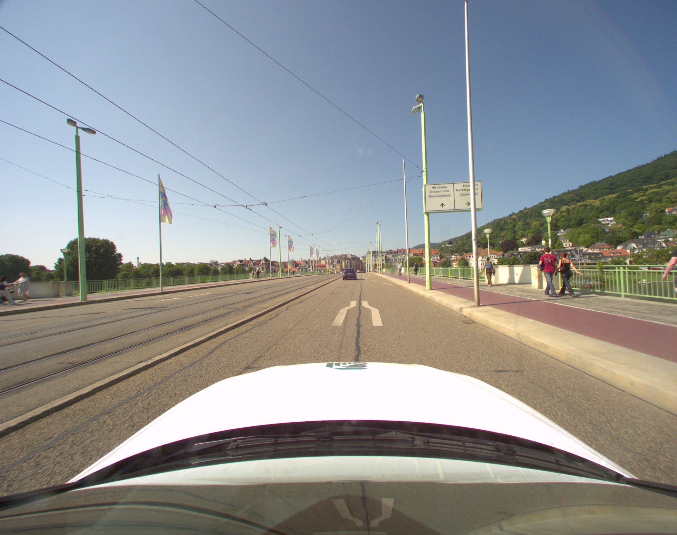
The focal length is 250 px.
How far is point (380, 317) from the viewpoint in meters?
7.74

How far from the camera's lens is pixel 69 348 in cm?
500

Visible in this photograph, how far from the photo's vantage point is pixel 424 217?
14263mm

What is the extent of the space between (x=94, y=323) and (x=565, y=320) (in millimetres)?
12540

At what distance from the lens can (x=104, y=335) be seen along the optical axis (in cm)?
607

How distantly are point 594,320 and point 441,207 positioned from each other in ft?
30.5

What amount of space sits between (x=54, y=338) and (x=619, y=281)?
1589cm

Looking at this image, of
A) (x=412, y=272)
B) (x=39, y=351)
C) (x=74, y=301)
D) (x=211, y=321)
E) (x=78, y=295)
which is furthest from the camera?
(x=412, y=272)

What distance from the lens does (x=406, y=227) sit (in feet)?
66.2

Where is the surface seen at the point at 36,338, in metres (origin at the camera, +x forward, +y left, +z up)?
(6.05, 7.34, -1.71)

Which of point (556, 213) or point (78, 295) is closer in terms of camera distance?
point (556, 213)

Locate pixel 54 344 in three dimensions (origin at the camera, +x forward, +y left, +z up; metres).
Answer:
(5.30, 6.05, -1.61)

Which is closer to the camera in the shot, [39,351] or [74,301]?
[39,351]

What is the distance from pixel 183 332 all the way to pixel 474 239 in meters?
8.75

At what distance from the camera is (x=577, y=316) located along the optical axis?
6.02 m

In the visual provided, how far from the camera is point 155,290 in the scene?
2324 cm

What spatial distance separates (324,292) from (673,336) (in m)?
13.3

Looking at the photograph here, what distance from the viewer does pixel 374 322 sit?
23.4 ft

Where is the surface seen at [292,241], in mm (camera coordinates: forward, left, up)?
(60193, 12065, 5758)

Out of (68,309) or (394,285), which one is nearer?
(68,309)

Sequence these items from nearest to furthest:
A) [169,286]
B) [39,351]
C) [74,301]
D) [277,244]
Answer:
[39,351] → [74,301] → [169,286] → [277,244]

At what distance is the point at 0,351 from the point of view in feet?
16.4

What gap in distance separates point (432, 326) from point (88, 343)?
25.7 ft
